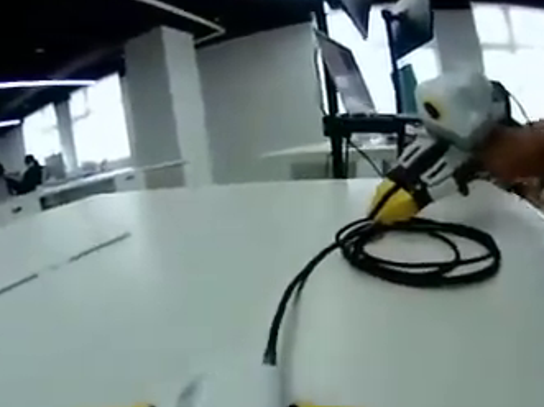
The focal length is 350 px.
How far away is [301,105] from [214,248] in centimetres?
474.6

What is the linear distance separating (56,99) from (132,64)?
2.263 metres

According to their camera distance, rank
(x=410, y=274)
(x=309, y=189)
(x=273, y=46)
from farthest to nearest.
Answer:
(x=273, y=46) → (x=309, y=189) → (x=410, y=274)

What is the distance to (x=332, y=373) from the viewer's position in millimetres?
154

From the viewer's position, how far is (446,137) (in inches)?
13.23

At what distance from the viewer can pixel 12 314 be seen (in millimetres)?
229

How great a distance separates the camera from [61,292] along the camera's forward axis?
0.277 metres

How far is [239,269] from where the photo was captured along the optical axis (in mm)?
306

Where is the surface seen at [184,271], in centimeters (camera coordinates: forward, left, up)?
(31.3, 8.2, -6.4)

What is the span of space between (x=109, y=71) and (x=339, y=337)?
19.869 ft

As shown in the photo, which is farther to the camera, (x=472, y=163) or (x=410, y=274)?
(x=472, y=163)

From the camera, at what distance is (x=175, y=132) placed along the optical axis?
4.467m

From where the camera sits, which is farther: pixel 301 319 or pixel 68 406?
pixel 301 319

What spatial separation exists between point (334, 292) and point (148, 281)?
6.56 inches

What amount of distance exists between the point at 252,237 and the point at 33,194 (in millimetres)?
2851

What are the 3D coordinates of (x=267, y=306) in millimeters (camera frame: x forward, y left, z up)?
(233, 3, -71)

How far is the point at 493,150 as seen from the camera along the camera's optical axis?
0.315 m

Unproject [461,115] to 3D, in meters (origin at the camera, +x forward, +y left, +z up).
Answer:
(0.300, -0.190, 0.091)

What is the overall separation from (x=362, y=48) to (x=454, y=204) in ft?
14.988

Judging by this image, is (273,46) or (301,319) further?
(273,46)

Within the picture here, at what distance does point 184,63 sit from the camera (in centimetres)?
466.3

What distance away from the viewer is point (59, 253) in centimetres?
41.3

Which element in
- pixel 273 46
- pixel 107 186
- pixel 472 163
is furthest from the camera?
pixel 273 46
